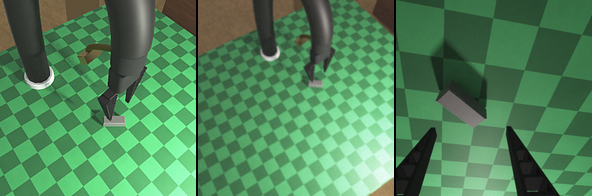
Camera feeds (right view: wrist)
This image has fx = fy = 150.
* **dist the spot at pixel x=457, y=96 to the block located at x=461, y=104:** 12mm
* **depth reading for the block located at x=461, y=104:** 167mm
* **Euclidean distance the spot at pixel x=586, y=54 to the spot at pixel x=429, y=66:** 174mm
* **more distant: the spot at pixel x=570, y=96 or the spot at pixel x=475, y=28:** The spot at pixel x=570, y=96
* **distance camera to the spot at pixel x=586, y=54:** 170mm
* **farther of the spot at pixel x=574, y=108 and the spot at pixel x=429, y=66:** The spot at pixel x=574, y=108
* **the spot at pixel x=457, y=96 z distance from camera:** 161mm
